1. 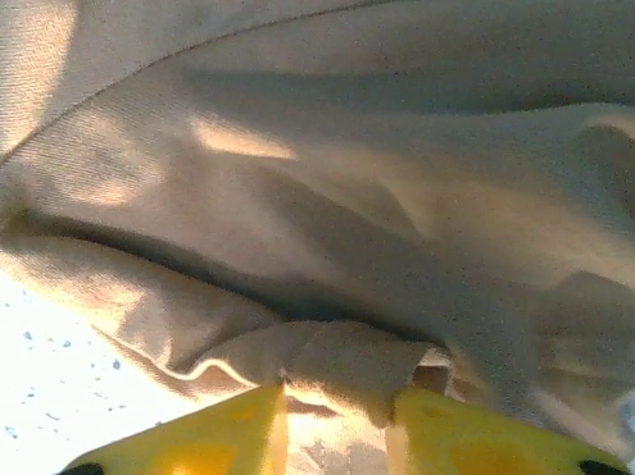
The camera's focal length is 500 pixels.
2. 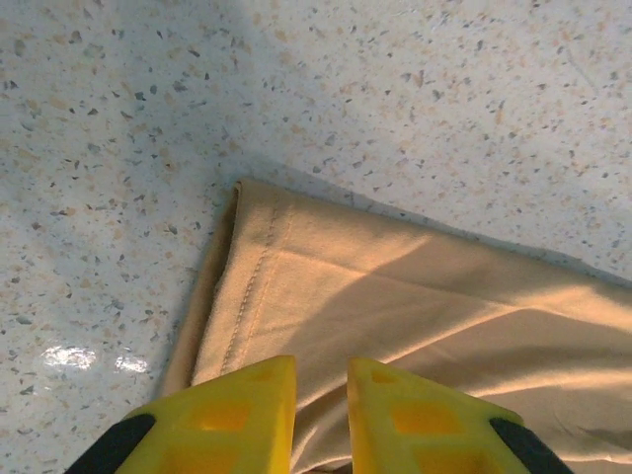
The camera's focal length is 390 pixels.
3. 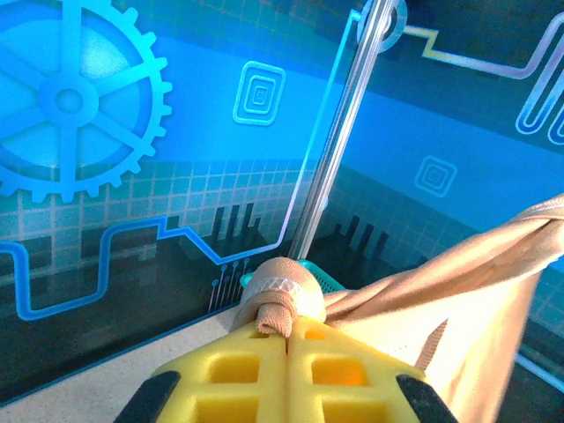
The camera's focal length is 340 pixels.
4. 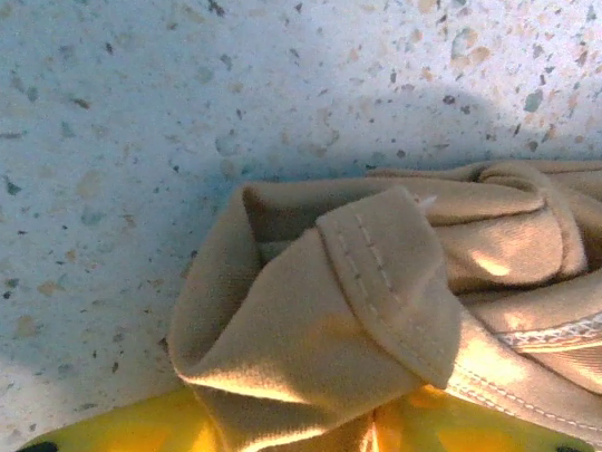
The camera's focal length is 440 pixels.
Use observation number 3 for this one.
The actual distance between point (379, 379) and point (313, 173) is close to 86 centimeters.
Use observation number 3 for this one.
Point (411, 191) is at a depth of 78 centimeters.
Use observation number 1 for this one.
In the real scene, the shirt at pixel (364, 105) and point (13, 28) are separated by 7 centimeters, point to point.
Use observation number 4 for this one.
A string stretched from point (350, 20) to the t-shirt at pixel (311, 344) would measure 5 centimeters.
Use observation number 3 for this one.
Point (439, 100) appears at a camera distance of 71 centimeters.
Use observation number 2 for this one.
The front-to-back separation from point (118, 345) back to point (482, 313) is 4 centimeters.
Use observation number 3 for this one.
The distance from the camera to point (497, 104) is 64 centimeters.
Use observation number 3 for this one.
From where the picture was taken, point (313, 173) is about 90 centimeters away.
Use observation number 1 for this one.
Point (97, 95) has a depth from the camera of 9 centimeters.
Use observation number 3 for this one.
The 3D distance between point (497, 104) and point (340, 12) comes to 36 centimeters.
